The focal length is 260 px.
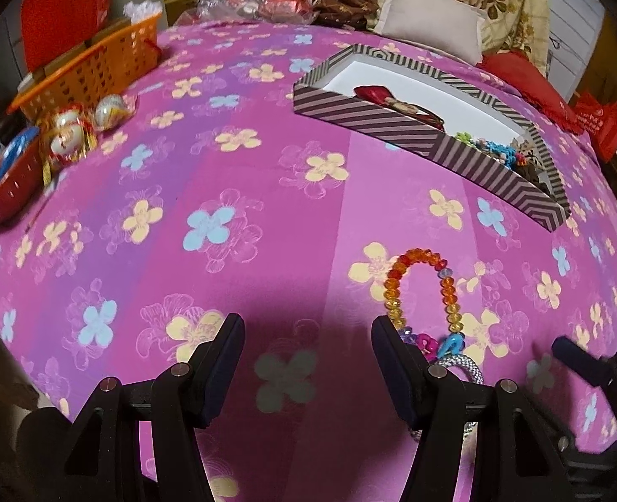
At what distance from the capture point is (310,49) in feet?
1.25

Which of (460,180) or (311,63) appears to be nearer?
(460,180)

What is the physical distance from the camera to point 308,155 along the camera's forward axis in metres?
0.22

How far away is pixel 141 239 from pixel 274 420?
0.15 meters

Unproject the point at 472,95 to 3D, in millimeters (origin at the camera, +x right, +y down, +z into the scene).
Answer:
(266, -254, 302)

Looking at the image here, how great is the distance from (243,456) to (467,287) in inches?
7.18

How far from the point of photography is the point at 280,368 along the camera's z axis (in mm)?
132

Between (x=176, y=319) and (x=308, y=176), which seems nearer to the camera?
(x=176, y=319)

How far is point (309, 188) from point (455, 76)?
47.5cm

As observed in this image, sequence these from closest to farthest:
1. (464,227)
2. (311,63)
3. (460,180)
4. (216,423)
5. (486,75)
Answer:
(216,423) < (464,227) < (460,180) < (311,63) < (486,75)

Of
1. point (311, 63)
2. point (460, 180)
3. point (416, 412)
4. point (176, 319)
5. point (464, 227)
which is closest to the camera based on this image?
point (416, 412)

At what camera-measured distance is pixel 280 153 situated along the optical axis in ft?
0.71

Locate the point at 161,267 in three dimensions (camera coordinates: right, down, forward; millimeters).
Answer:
(-100, 10, 157)

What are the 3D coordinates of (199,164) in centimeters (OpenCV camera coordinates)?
(-9.6, -7.7, 20.6)

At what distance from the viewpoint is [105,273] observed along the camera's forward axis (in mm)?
151

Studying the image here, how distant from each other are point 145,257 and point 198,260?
0.144ft

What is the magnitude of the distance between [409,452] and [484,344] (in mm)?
89

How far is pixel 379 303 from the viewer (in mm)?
154

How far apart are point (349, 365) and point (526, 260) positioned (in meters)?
0.19

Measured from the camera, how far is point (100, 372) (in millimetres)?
116

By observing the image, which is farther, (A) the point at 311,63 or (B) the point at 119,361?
(A) the point at 311,63

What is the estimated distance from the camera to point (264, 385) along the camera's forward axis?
12.7cm

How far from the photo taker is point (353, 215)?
186mm
